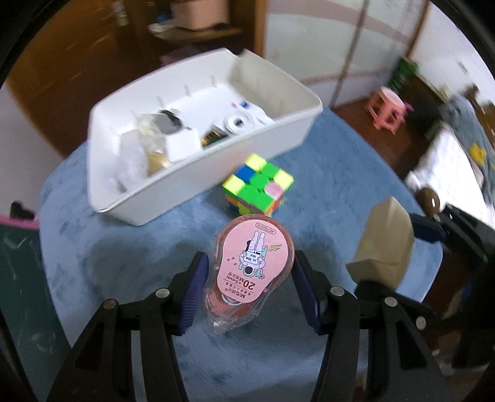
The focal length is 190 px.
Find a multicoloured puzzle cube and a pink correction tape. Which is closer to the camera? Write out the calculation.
Multicoloured puzzle cube: at (256, 189), depth ≈ 19.7 cm
Pink correction tape: at (253, 257), depth ≈ 10.3 cm
Depths: 10.3 < 19.7
Closer to the camera: pink correction tape
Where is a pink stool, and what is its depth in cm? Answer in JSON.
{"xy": [385, 106], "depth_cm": 106.5}
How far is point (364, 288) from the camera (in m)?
0.09
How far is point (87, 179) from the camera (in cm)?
26.1
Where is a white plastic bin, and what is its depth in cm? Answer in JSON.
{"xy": [196, 85], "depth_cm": 32.0}
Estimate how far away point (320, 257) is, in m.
0.22
